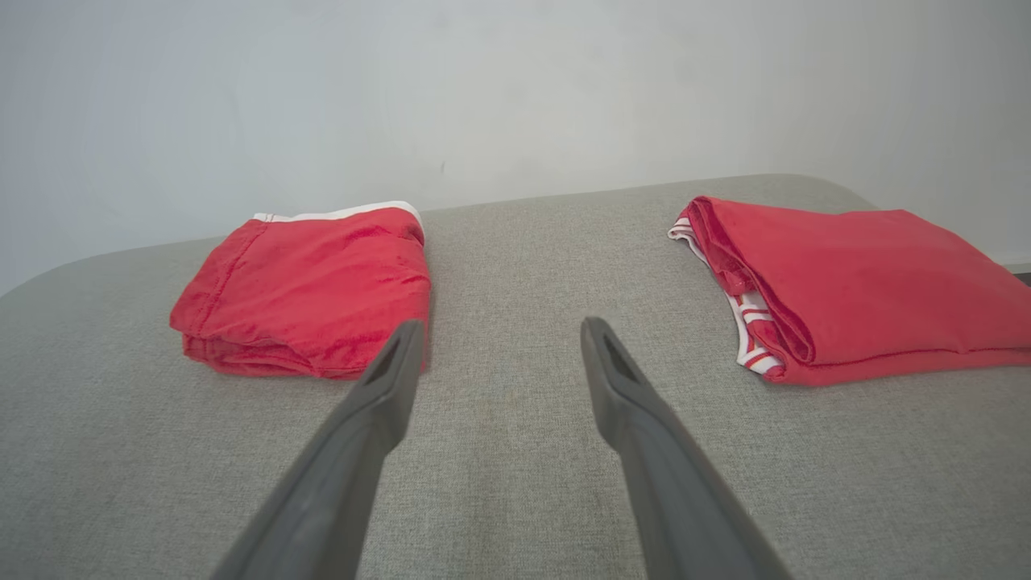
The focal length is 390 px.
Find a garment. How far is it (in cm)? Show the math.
Position in the image: (302, 292)
Edges: (173, 307), (429, 285)
Size in pixels = sqrt((429 - 173)^2 + (307 - 285)^2) = 257 px
Physical size: about 16.6 cm
Depth = focal length * physical size / size in pixels = 390 * 16.6 / 257 = 25.2 cm
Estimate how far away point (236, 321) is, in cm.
24.0
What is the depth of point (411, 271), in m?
0.283
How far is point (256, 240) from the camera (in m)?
0.303
